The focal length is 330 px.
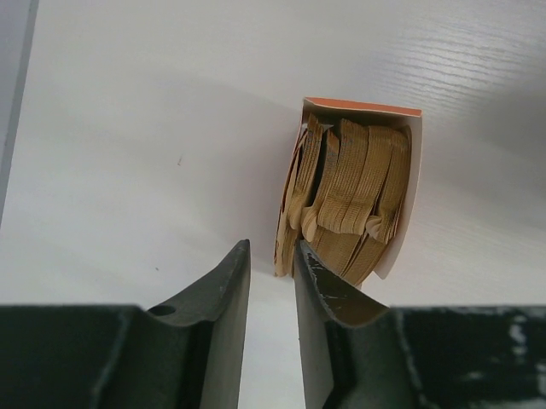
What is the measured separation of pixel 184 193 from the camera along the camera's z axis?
0.995 feet

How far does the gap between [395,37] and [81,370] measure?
0.292m

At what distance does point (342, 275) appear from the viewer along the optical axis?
0.730 ft

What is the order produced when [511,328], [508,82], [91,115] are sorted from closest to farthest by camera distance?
[511,328] < [508,82] < [91,115]

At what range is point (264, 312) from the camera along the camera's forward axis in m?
0.305

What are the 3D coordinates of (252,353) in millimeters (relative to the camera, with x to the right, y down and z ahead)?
(-22, 137, 312)

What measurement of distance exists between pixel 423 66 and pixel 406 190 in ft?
0.468

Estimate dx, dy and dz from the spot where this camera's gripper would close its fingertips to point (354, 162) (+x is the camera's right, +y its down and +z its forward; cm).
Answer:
(4.1, -4.0, 1.8)

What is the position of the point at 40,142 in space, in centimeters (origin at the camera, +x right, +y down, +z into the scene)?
(-23.0, -6.3, 32.2)

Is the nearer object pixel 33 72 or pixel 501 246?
pixel 501 246

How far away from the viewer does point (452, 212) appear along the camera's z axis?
0.266 meters

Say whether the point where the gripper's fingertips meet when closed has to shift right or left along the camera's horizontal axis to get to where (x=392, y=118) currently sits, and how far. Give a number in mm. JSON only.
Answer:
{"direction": "right", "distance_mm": 57}

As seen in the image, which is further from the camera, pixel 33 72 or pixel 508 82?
pixel 33 72

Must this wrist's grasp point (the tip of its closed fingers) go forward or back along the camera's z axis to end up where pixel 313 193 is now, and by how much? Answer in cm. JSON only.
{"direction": "forward", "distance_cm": 3.3}

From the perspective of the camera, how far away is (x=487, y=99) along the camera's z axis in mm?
251

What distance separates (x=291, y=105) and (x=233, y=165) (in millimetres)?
71

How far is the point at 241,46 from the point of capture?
278 mm

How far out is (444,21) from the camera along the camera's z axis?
25.0cm

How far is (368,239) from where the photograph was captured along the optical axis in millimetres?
187

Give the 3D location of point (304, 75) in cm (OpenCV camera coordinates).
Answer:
(2.3, -10.8, 27.2)

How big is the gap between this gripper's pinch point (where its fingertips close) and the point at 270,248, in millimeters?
148

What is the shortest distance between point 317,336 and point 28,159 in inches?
14.46

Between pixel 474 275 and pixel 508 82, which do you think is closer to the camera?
pixel 508 82

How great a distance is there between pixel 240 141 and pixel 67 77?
177mm

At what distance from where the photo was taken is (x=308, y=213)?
175 mm

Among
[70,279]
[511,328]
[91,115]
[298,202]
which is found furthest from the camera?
[70,279]

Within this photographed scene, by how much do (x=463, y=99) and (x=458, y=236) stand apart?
108 mm
